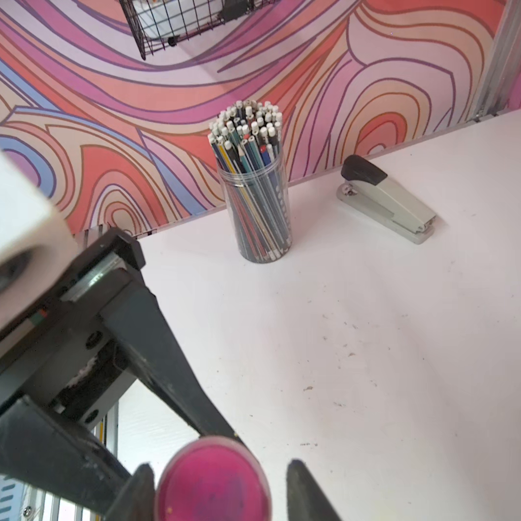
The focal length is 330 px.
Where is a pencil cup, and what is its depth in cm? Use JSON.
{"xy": [254, 192], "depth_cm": 40.3}
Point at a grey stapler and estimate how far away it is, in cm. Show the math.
Position in the image: (371, 192)
Edge pixels: (341, 172), (433, 227)
Size in the image = √((433 - 341)² + (227 - 172)²) = 107 px
True size ≈ 14.5 cm
Distance = focal length · true size / size in the image = 330 · 14.5 / 107 = 44.7 cm
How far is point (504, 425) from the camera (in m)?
0.31
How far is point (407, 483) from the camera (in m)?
0.30
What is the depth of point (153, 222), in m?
0.66
